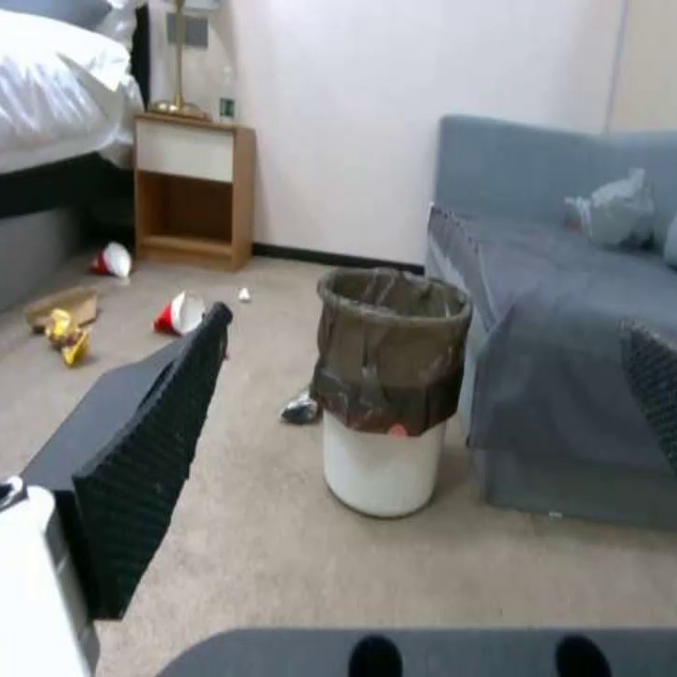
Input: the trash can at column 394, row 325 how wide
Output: 0.22 metres
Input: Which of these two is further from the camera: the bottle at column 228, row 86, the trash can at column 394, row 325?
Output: the bottle
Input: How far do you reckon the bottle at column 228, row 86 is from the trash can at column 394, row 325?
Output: 1.61 metres
